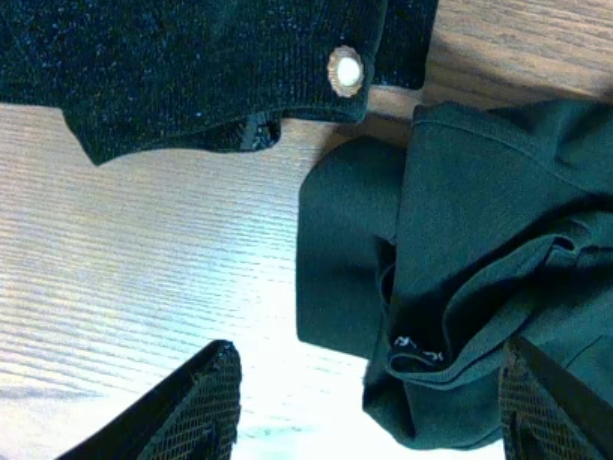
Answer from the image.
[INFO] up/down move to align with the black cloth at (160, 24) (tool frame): Up: 39 millimeters.
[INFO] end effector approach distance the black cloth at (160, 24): 190 millimeters.
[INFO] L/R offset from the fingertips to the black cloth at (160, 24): Left: 102 millimeters.
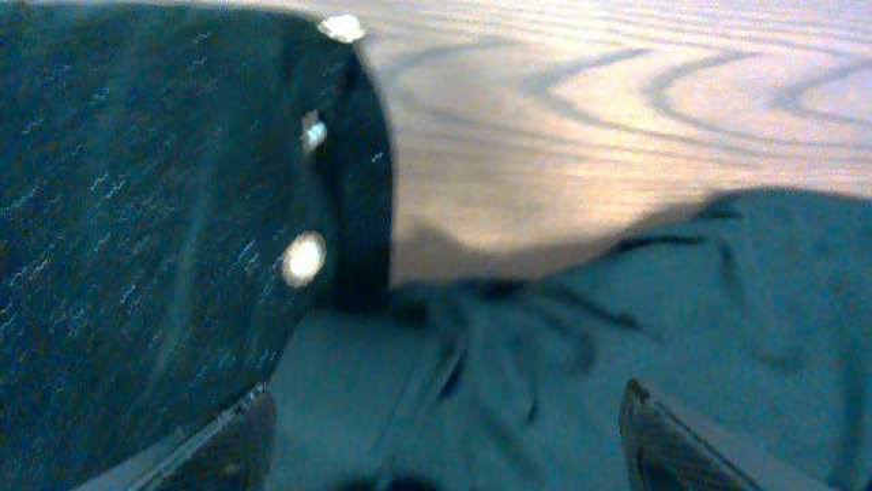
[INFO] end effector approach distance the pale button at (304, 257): 127 millimeters.
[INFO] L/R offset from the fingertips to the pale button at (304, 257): Left: 68 millimeters.
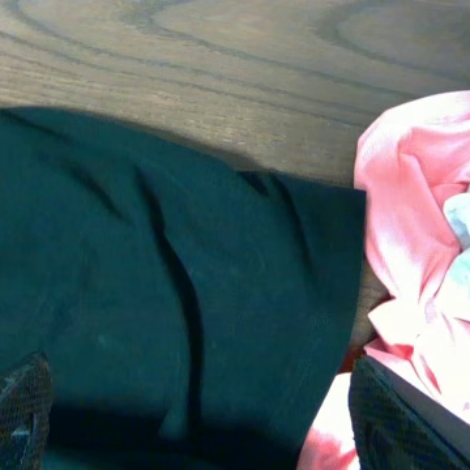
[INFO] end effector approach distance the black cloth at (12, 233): 186 millimeters.
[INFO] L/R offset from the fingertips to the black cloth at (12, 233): Left: 128 millimeters.
